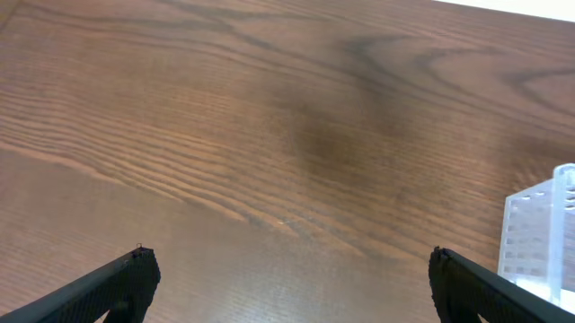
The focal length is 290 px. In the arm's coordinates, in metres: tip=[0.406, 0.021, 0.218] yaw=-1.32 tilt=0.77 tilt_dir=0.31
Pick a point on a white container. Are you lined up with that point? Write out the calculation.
White container: pixel (537, 233)
Going straight down, the gripper lands at: (299, 258)
Gap right in the picture: about 0.203 m
Gap up in the picture: about 0.022 m
Picture right, in the arm's axes = (cos(yaw), sin(yaw)) = (cos(-1.32), sin(-1.32)) = (0.248, -0.969)
Picture up, in the arm's axes = (-sin(yaw), cos(yaw)) = (0.969, 0.248)
Move = gap right * picture right + gap up * picture up = 0.203 * (0.248, -0.969) + 0.022 * (0.969, 0.248) = (0.072, -0.191) m
New position = tip + move = (0.406, 0.021) + (0.072, -0.191) = (0.478, -0.170) m
Length of the move = sqrt(0.072^2 + (-0.191)^2) = 0.204 m
Lined up (within 0.02 m)? 0.204 >= 0.02, so no
